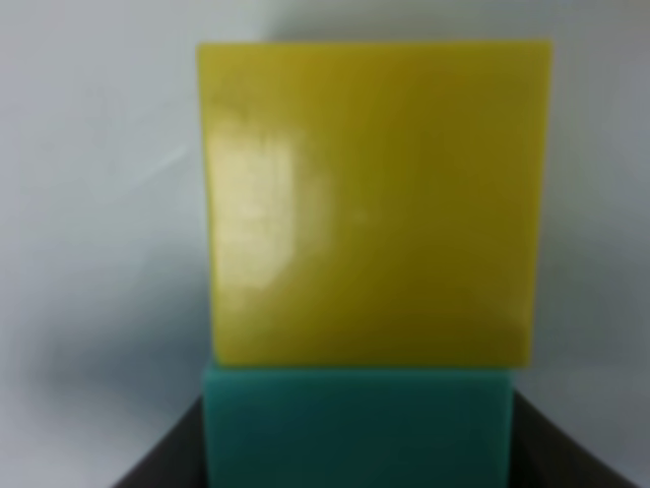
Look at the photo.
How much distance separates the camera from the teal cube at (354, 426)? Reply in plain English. That's 9.3 centimetres.
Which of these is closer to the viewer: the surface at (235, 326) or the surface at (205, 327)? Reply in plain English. The closer one is the surface at (235, 326).
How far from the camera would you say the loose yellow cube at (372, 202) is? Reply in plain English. Maybe 8.6 centimetres.
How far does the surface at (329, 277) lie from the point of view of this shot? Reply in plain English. I'd say 8.8 centimetres.
